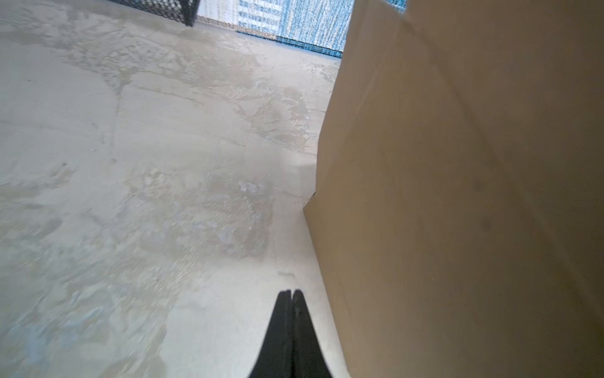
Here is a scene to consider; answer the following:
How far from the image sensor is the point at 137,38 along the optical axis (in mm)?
271

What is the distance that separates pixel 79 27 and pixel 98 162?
0.180m

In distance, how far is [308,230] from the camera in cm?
23.4

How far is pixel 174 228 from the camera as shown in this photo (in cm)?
19.9

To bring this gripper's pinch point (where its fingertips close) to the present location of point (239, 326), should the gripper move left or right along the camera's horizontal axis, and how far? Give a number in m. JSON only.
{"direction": "left", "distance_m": 0.043}

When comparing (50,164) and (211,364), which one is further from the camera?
(50,164)

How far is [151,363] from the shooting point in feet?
0.527

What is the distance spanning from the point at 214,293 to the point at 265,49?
1.039 feet

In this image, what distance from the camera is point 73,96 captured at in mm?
221

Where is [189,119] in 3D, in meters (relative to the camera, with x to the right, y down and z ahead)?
(-0.117, -0.069, 0.247)

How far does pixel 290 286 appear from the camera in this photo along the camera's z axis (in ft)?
0.679

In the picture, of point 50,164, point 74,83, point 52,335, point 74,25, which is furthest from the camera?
point 74,25

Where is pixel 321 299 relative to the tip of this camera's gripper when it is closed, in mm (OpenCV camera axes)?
(33, 58, 116)

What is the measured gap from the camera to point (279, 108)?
28.8cm

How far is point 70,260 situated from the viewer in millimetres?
171

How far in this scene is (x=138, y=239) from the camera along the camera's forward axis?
7.42 inches

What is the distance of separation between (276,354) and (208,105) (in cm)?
26.0

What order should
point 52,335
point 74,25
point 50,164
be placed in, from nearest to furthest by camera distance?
point 52,335, point 50,164, point 74,25

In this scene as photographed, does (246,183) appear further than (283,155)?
No

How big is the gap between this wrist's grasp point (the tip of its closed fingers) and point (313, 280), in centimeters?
13.0

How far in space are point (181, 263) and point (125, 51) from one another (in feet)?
0.828

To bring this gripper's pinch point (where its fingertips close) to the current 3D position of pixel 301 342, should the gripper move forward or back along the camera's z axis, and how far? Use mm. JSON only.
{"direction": "back", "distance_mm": 29}

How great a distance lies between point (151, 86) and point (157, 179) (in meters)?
0.114

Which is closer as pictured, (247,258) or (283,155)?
(247,258)

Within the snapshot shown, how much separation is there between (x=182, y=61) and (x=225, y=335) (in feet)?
0.979

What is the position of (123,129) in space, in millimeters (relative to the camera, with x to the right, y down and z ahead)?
(-175, -52, 222)

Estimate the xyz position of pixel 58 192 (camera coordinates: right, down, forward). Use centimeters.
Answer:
(-20.4, 0.8, 18.6)
